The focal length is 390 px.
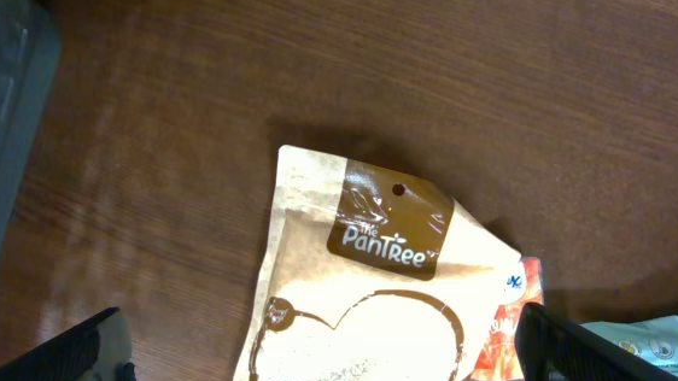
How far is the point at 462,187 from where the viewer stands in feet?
0.90

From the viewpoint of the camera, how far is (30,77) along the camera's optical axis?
0.25 m

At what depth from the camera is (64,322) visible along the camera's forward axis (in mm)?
268

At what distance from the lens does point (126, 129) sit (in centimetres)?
27.2

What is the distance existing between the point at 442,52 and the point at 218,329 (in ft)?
0.82

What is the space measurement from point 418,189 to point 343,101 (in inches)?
3.31

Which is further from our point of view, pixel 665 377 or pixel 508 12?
pixel 508 12

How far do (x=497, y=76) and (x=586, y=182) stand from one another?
0.10 m

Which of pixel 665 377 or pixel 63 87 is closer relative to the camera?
pixel 665 377

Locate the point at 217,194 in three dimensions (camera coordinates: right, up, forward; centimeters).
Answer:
(-8.5, -0.3, 27.2)

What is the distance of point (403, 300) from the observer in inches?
9.65

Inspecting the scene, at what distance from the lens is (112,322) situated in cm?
8.7

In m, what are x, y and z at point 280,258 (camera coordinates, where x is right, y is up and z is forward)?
(-0.039, -0.045, 0.260)

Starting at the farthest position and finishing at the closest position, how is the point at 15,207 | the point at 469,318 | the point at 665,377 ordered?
1. the point at 15,207
2. the point at 469,318
3. the point at 665,377

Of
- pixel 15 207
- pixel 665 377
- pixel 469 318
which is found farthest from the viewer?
pixel 15 207

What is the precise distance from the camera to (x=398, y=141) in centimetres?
27.4

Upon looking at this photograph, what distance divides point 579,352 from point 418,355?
190 mm

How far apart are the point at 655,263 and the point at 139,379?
0.37 meters

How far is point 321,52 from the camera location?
0.28 meters

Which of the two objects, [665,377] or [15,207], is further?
[15,207]

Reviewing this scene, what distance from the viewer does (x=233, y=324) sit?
0.27m

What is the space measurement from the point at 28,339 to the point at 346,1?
32.9 centimetres

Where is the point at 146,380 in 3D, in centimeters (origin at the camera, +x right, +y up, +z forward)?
(-13.5, -13.3, 26.8)
